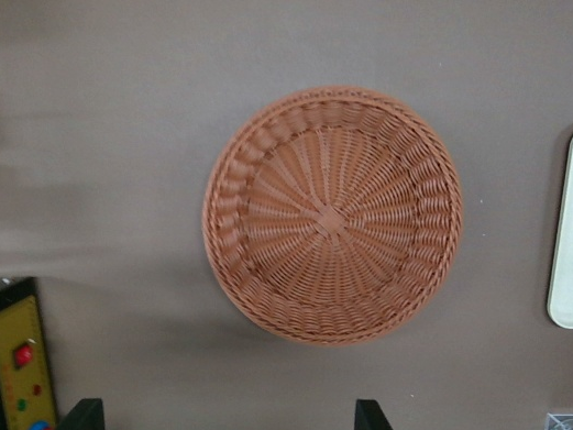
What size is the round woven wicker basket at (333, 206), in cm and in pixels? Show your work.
Real size ≈ 29.0 cm
Opposite edges: (298, 340), (367, 91)
Size in the image = √((367 − 298)² + (340 − 91)²) = 258 px
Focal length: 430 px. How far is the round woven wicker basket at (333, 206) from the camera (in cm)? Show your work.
Distance from the camera = focal length × real size / size in the image = 430 × 29.0 / 258 = 48.3 cm
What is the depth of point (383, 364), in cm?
58.0
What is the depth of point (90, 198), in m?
0.53
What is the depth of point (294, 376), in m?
0.58
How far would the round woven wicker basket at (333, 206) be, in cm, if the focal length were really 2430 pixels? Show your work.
Distance from the camera = focal length × real size / size in the image = 2430 × 29.0 / 258 = 273.1 cm
